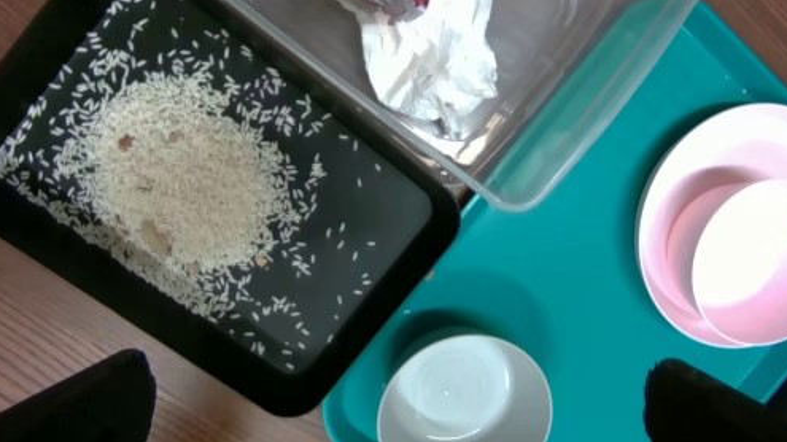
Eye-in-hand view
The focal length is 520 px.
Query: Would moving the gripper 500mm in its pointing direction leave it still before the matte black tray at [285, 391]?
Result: No
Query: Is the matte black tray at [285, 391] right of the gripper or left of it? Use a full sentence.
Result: To reach the matte black tray at [285, 391], the hand has to go left.
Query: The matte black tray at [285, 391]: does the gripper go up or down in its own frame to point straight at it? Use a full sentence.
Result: To aim directly at the matte black tray at [285, 391], the end effector must shift, in its own frame, down.
